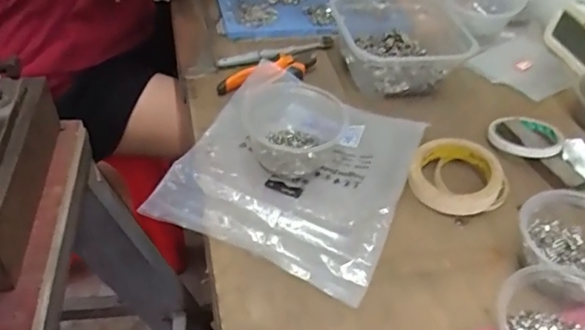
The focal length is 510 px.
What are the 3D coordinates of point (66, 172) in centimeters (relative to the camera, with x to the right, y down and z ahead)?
(-26.4, 0.9, 59.5)

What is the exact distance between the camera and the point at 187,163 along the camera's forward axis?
0.56 metres

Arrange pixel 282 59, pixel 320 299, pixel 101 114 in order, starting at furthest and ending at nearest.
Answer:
pixel 101 114, pixel 282 59, pixel 320 299

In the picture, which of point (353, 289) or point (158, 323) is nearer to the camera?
point (353, 289)

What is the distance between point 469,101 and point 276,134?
0.942 feet

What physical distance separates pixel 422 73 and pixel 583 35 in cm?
29.3

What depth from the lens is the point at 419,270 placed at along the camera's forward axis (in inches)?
19.52

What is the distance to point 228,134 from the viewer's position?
1.946 feet

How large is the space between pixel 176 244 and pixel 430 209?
3.058 feet

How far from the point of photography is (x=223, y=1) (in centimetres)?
79.5

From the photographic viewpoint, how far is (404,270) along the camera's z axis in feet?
1.62

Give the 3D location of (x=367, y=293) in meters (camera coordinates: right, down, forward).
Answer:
(0.070, 0.119, 0.472)

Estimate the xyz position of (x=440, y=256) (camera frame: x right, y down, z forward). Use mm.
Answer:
(148, 91, 511)

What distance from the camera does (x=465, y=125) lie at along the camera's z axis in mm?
687

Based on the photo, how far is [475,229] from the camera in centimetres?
54.1

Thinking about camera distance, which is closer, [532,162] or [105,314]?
[532,162]

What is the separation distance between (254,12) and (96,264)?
0.52m

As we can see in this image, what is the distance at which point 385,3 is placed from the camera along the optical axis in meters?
0.79

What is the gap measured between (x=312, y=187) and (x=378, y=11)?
1.223 ft

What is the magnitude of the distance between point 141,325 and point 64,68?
577mm

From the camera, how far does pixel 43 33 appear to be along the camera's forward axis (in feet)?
2.60

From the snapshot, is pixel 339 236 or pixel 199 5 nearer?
pixel 339 236

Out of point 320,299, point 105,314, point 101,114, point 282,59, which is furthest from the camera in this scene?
point 105,314
